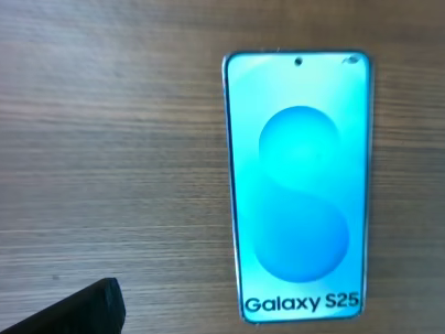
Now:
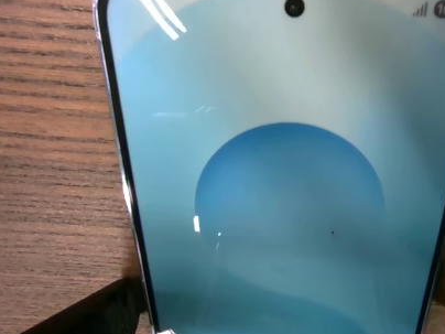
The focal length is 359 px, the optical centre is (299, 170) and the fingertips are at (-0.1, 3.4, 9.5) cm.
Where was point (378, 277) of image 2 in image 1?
[339, 179]
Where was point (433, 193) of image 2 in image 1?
[360, 135]
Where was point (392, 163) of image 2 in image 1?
[341, 121]
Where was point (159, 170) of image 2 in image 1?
[245, 132]
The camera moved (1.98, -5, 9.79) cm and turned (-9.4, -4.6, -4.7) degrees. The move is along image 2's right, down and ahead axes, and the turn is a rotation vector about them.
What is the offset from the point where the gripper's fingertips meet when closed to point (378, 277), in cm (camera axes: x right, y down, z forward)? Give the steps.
Same point in image 1: (339, 179)
Lens distortion: small
Corrected for the turn = (339, 179) rotated by (9.4, 4.6, 4.7) degrees = (371, 124)
Parallax in y = 124 - 277 = -153 px
Pixels from centre = 124 - 170 = -46 px
Depth = (focal length * move down - pixels from centre * move ahead) / parallax = (359 * (-5) - (-46) * 9.79) / (-153) = (-1795 - (-450.34)) / (-153) = -1344.66 / (-153) = 8.8 cm
Right of the camera = (x - centre x) * depth / focal length = (378 - 299) * 8.8 / 359 = 1.9 cm
Down from the camera = (y - centre y) * depth / focal length = (277 - 170) * 8.8 / 359 = 2.6 cm
From the fingertips = (right, down, depth) - fingertips = (1.9, 2.6, 8.8) - (-0.1, 3.4, 9.5) = (2.0, -0.8, -0.7) cm
Would closing now pinch that exact spot? maybe
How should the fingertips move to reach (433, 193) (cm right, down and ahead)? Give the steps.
Same point in image 1: (360, 135)
Lens distortion: small
Corrected for the turn = (360, 135) rotated by (9.4, 4.6, 4.7) degrees = (398, 80)
Parallax in y = 80 - 193 = -113 px
Pixels from centre = 80 - 170 = -90 px
Depth = (focal length * move down - pixels from centre * move ahead) / parallax = (359 * (-5) - (-90) * 9.79) / (-113) = (-1795 - (-881.1)) / (-113) = -913.9 / (-113) = 8.1 cm
Right of the camera = (x - centre x) * depth / focal length = (433 - 299) * 8.1 / 359 = 3.0 cm
Down from the camera = (y - centre y) * depth / focal length = (193 - 170) * 8.1 / 359 = 0.5 cm
From the fingertips = (right, down, depth) - fingertips = (3.0, 0.5, 8.1) - (-0.1, 3.4, 9.5) = (3.1, -2.9, -1.4) cm
Would closing now pinch that exact spot? no
